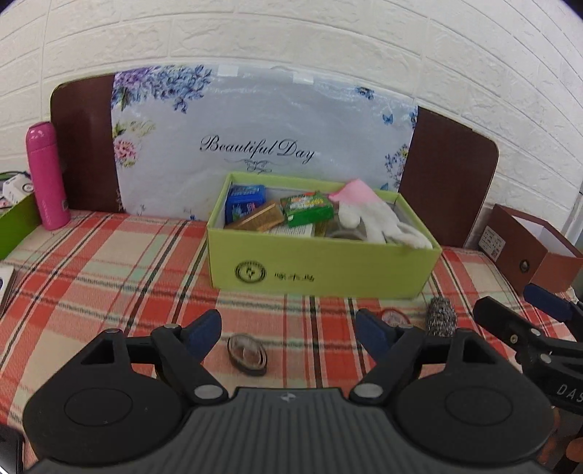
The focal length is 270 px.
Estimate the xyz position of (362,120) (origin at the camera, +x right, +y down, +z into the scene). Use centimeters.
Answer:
(11.2, -18.8, 36.4)

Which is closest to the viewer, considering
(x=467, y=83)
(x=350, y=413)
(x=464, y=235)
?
(x=350, y=413)

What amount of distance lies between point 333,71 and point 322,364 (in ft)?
1.29

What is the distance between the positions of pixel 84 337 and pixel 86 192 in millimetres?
316

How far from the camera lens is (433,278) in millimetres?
390

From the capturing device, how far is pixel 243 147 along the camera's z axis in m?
0.38

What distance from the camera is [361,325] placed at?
5.07 inches

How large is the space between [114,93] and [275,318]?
16.25 inches

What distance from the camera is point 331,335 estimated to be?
28.7cm

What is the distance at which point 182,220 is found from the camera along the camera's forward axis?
44.0 cm

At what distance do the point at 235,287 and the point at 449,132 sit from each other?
1.367ft

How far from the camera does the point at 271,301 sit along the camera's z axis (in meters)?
0.32

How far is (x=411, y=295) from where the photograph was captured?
341mm

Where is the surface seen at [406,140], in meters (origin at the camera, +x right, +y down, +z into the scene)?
(0.190, -0.171, 0.381)

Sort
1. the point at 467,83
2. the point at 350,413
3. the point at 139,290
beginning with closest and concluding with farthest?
1. the point at 350,413
2. the point at 139,290
3. the point at 467,83

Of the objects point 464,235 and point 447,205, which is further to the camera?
point 464,235

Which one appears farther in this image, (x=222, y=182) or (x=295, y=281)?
(x=222, y=182)

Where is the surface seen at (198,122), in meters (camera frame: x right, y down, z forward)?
(-0.132, -0.183, 0.354)

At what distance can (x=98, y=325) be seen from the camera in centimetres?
24.0

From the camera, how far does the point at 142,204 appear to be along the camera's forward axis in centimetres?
42.8

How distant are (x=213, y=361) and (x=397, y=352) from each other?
8.32 inches

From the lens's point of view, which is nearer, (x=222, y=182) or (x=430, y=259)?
(x=430, y=259)

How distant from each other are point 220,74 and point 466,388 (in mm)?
412
